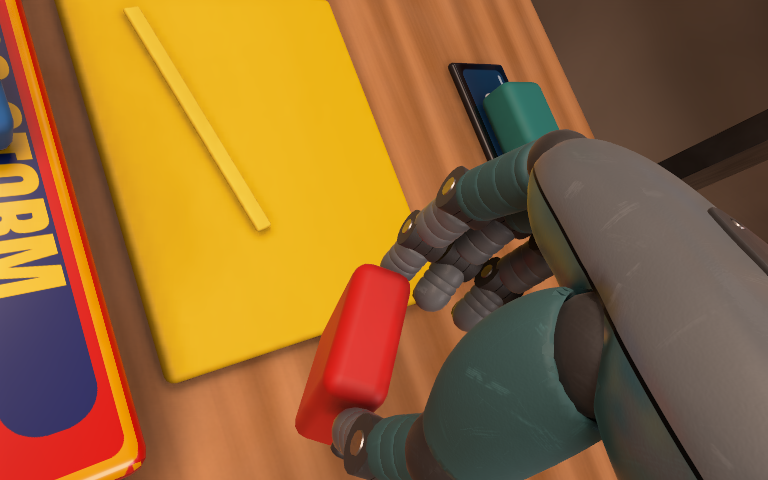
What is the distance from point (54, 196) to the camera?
0.732ft

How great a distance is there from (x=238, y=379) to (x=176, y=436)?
41 mm

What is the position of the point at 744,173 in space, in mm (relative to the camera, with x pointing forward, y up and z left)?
(1277, 152, -823)

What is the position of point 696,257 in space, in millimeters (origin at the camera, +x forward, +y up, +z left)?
(88, -3, -49)

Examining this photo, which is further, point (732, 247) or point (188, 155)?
point (188, 155)

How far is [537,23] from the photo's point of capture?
2.020 ft

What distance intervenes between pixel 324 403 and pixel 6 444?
108 mm

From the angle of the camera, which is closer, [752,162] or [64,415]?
[64,415]

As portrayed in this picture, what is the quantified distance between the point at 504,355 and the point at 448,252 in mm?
105

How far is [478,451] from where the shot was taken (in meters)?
0.107

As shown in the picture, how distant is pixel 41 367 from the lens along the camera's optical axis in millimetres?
201

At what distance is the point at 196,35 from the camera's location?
1.133 feet

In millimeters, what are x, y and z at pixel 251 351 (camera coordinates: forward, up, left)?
(294, -59, 70)

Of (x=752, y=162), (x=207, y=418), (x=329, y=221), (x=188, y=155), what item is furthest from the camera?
(x=752, y=162)

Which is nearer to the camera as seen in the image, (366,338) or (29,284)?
(366,338)

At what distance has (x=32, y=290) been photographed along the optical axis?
0.207 metres

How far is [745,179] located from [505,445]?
1.434m

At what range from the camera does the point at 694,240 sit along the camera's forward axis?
9.1 cm

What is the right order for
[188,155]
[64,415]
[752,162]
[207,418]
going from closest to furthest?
[64,415] → [207,418] → [188,155] → [752,162]

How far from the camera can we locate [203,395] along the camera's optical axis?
0.926 ft

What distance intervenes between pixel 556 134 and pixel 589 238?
44 millimetres

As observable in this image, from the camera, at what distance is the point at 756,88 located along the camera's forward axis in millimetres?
1231
